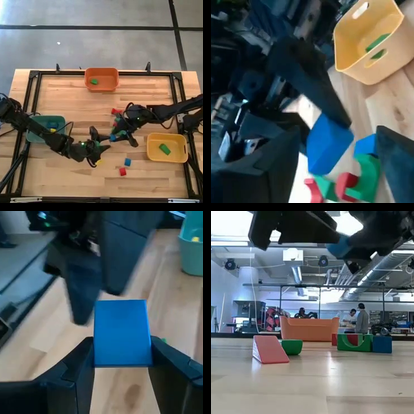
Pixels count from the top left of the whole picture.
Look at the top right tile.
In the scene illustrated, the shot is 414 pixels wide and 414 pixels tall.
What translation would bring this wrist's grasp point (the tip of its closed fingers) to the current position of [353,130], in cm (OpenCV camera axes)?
(6.1, 3.5, 23.4)

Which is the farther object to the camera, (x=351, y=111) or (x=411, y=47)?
(x=351, y=111)

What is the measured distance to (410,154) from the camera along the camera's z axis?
69 millimetres

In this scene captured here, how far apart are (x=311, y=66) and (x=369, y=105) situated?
0.224 meters

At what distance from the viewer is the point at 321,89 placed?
0.132 m

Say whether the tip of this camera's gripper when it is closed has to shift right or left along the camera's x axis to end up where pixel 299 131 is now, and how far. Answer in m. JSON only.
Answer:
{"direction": "left", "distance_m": 0.024}

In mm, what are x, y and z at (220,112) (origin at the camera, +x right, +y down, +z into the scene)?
(-1868, 225, 3814)

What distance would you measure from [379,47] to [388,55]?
25 millimetres

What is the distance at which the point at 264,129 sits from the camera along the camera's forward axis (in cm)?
15.4

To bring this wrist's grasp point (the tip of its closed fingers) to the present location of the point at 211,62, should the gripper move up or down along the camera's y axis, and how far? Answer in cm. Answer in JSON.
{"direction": "up", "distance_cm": 4.9}

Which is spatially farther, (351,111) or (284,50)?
(351,111)

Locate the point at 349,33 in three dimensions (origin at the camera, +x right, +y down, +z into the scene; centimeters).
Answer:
(9.1, -16.9, 44.6)

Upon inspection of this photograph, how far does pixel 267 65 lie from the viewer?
143 mm

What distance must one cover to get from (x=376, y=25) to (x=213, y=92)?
408 millimetres

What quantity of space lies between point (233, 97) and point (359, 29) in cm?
37.2

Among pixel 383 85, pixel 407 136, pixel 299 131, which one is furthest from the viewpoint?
pixel 383 85

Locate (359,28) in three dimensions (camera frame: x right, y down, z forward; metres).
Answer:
(0.116, -0.179, 0.442)

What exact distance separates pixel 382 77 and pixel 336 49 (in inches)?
4.60

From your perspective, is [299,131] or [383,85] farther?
[383,85]

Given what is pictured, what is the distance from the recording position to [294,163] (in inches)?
3.63

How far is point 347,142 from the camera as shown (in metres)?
0.114

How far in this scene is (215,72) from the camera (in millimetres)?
147

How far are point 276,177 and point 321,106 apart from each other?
0.068 metres

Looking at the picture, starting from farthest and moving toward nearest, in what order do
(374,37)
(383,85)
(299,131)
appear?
(374,37)
(383,85)
(299,131)

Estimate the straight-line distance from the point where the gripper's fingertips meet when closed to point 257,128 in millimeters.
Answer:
79

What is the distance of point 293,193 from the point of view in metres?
0.394

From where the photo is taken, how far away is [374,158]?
0.257 m
